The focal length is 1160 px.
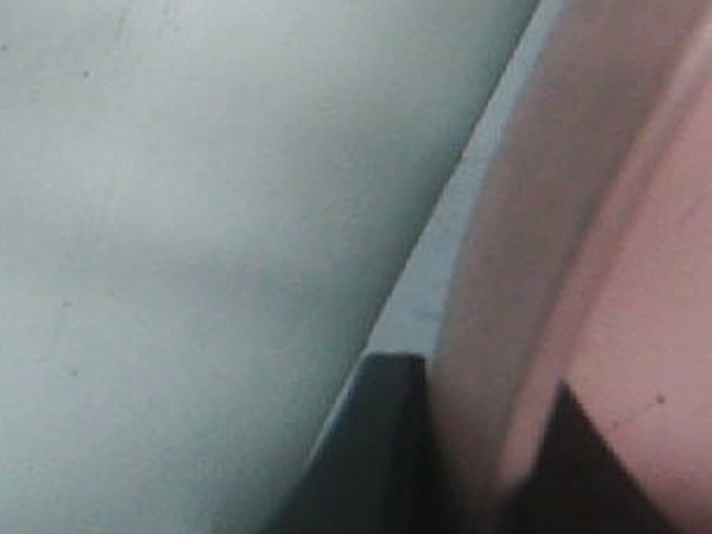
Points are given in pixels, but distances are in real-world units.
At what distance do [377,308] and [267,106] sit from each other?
0.157ft

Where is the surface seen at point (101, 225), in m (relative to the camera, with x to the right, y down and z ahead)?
(-0.041, -0.007, 0.196)

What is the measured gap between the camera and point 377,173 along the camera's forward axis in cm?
21.3

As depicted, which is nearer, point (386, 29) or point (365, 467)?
point (365, 467)

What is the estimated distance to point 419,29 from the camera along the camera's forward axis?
0.667 feet

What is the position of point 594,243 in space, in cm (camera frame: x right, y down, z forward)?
(1.6, -0.2, 7.8)

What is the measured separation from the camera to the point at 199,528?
8.97 inches

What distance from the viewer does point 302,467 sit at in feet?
0.765

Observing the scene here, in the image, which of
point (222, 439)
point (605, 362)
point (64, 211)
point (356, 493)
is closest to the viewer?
point (356, 493)

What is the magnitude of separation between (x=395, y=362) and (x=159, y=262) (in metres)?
0.096

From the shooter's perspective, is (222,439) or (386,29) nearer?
(386,29)

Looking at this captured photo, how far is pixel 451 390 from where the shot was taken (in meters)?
0.098

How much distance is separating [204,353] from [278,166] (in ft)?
0.119

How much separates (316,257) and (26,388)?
0.053 meters

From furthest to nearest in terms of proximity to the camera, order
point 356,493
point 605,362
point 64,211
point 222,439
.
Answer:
point 222,439, point 64,211, point 605,362, point 356,493

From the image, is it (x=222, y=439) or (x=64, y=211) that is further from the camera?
(x=222, y=439)

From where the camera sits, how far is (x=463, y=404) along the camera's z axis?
0.316 ft

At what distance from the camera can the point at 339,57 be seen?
0.656 feet

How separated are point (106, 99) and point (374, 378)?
9.5 centimetres

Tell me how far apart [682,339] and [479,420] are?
3.6cm

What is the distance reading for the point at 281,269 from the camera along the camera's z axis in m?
0.213

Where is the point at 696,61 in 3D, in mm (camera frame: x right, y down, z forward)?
(22, -13, 72)

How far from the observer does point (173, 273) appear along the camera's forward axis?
0.204 metres
